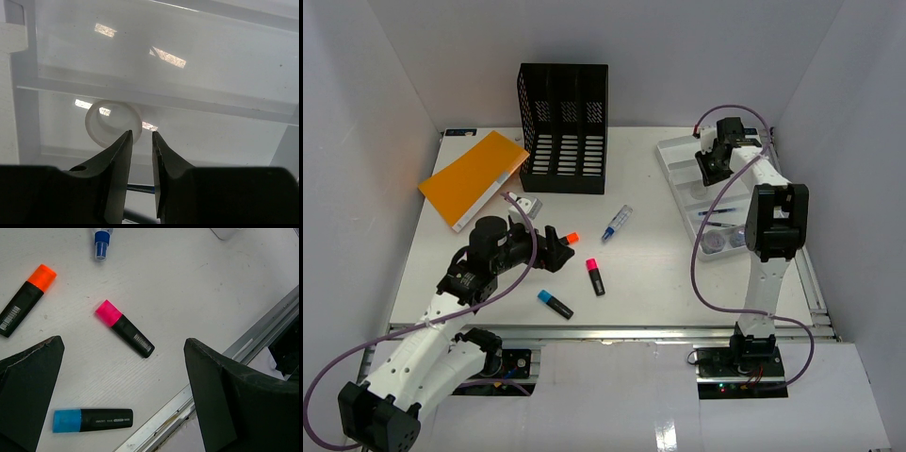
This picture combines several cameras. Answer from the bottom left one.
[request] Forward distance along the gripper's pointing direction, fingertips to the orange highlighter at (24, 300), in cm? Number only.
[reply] 11.3
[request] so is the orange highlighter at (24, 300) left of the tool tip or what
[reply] yes
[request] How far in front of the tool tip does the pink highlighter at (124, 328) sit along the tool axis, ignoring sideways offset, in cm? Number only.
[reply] 11.2
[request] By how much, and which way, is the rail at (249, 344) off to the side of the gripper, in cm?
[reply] 23.5 to the right
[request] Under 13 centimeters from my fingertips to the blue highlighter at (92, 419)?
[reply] no
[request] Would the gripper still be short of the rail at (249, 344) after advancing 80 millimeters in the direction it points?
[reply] yes
